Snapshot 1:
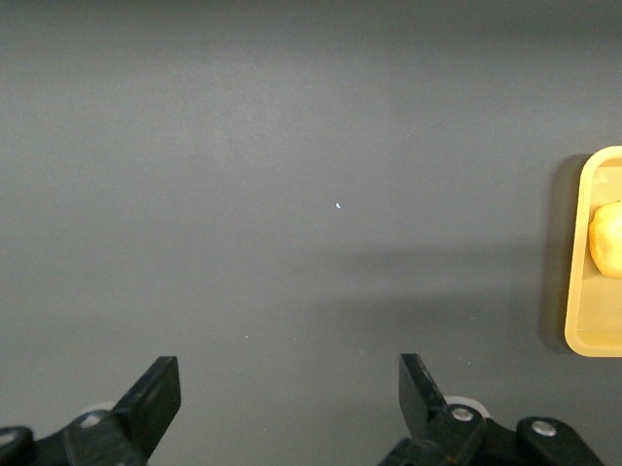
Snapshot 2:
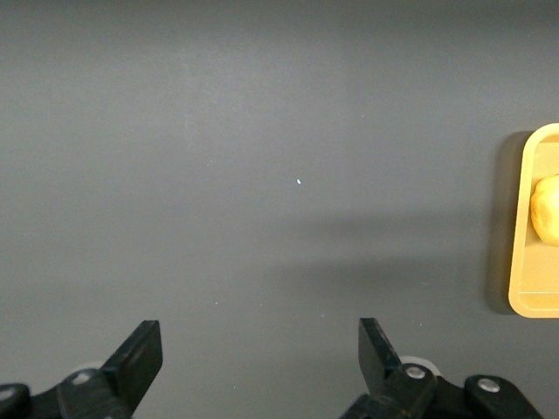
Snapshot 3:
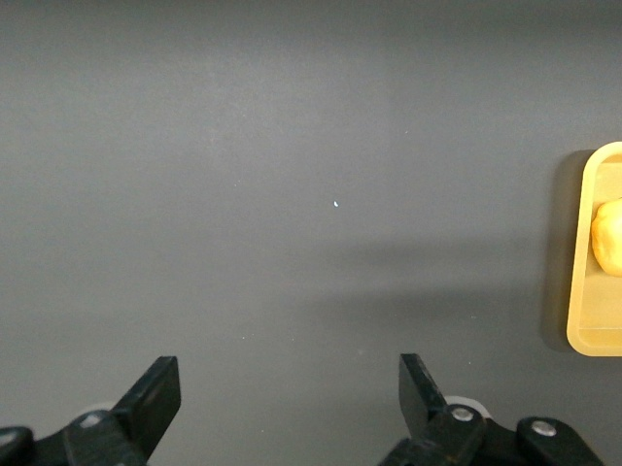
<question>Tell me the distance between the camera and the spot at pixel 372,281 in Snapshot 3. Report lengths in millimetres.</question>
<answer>Roughly 491 mm.</answer>
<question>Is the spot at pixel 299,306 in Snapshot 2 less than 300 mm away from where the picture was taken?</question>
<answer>no</answer>
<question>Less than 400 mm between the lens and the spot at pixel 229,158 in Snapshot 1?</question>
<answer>no</answer>
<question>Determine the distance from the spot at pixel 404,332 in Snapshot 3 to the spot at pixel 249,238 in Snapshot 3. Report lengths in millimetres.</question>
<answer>About 241 mm, straight-line.</answer>
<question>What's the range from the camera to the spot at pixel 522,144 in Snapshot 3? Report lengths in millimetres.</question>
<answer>454 mm, roughly.</answer>
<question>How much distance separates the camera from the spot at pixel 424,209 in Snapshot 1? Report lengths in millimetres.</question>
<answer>Its depth is about 482 mm.</answer>
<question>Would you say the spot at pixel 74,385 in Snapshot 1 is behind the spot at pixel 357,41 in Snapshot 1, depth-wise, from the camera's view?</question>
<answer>yes</answer>
